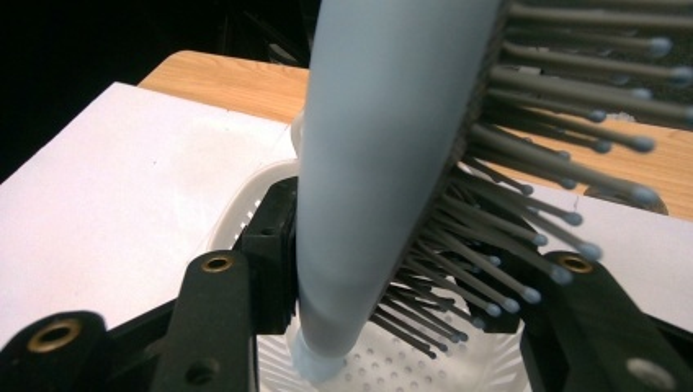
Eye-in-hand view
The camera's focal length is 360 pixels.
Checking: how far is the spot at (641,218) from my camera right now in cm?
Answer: 22.1
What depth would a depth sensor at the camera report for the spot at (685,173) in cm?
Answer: 25.1
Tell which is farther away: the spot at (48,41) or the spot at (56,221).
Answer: spot at (48,41)
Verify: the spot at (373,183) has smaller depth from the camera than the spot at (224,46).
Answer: Yes
